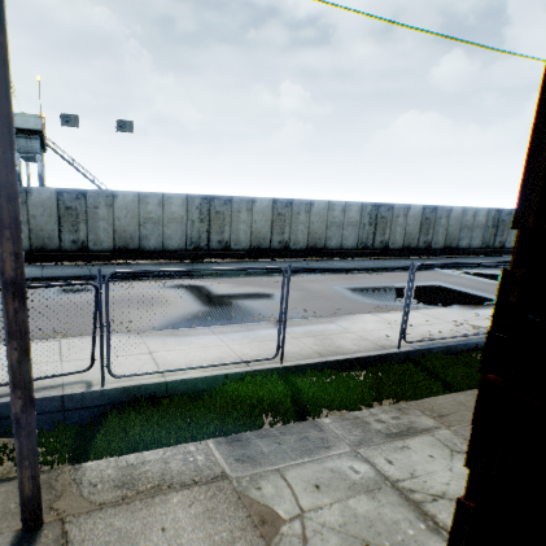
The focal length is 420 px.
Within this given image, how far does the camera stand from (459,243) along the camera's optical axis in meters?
30.8

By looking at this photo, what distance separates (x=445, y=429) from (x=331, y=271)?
50.7 ft

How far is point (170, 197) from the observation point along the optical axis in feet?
67.3

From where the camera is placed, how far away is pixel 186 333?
34.4 feet

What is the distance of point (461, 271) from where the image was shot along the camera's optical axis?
25.3m

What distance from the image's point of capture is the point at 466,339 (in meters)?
12.0

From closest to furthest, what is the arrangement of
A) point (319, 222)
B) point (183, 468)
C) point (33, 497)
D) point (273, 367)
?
point (33, 497), point (183, 468), point (273, 367), point (319, 222)

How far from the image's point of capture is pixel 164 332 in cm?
1044

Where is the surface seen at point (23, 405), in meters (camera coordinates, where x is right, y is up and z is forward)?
(-2.44, -1.30, 3.76)

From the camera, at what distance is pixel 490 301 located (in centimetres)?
1793

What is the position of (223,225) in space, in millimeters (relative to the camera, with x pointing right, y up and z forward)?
(-2695, 2496, 22123)

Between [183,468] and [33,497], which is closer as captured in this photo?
[33,497]

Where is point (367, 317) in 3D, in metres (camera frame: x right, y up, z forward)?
(2.93, -1.44, 13.42)

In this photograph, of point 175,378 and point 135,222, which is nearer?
point 175,378

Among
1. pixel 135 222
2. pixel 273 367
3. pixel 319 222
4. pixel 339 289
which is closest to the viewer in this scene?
pixel 273 367

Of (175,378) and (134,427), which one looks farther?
(175,378)

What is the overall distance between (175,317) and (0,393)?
6.10 metres

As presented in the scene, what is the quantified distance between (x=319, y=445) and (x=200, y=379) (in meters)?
2.91

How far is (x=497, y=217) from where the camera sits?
31997 mm

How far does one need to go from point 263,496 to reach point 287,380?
3663 mm

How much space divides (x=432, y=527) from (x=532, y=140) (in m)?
4.84

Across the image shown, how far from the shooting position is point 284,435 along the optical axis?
6.34m

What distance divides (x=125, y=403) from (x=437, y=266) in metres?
22.4
